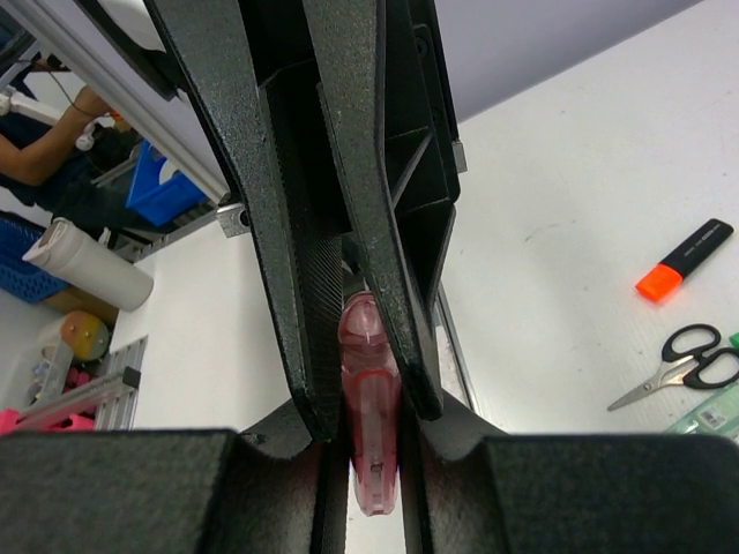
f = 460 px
Viewed from the camera, which direction does the pink highlighter at <371, 377> move if it trades places with the black-handled scissors: right or left?
Options: right | left
right

If objects were handed over in order from the top of the image to the bottom, which of the orange highlighter at <681, 262> or the black-handled scissors would be handed over first?
Options: the orange highlighter | the black-handled scissors
the orange highlighter

From the camera, which is not to the left of the other, the pink highlighter at <371, 377> or the orange highlighter at <681, 262>?
Options: the orange highlighter | the pink highlighter
the orange highlighter

Using a depth slice that isolates whichever of the black-handled scissors and the pink highlighter at <371, 377> is nearer, would the slice exclude the pink highlighter at <371, 377>?
Options: no | yes
no

A caption banner slides in from one edge of the photo. From which edge, bottom or top, must it come to cover the pink highlighter at <371, 377> before the orange highlighter at <681, 262>?
Options: top | bottom
bottom

In a depth map where nearer surfaces are rendered brighter, which of the black-handled scissors or the pink highlighter at <371, 377> would appear brighter?
Options: the pink highlighter | the black-handled scissors
the pink highlighter

